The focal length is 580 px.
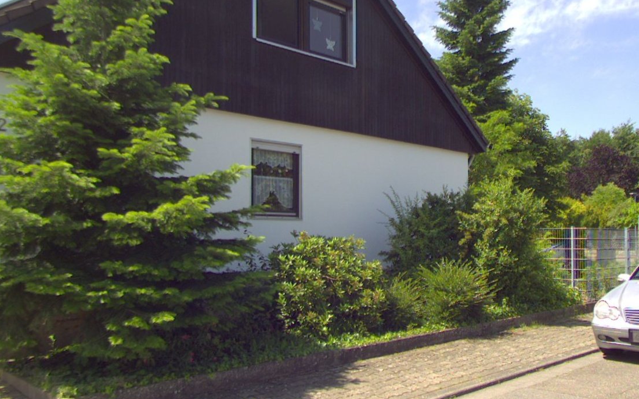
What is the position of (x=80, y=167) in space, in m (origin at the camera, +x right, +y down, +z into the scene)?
(-2.40, -0.30, 5.89)

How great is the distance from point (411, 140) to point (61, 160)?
24.8 feet

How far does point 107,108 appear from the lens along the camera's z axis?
595cm

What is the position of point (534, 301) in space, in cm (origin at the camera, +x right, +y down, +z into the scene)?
(376, 171, 989)

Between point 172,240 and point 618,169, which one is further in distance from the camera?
point 618,169

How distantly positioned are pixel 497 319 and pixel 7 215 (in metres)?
6.76

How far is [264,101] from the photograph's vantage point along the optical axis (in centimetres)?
955

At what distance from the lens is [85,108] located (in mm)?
5726

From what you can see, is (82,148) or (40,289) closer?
(40,289)

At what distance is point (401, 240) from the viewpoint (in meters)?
9.85

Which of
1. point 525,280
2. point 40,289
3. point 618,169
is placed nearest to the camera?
point 40,289

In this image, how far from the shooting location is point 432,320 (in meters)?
8.31

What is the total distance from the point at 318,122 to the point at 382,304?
3650 mm

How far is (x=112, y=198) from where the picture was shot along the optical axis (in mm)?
6042

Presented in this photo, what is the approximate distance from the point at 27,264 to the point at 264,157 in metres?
5.06

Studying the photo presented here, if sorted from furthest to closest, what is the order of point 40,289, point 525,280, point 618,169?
point 618,169
point 525,280
point 40,289

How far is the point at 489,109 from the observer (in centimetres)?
2142

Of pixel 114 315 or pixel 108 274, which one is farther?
pixel 108 274

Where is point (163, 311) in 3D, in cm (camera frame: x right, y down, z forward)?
(-150, 105, 556)

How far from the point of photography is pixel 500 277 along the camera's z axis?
959 centimetres

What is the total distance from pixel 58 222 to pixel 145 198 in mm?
865

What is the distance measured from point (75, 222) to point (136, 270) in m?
0.70

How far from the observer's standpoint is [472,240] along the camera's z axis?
387 inches
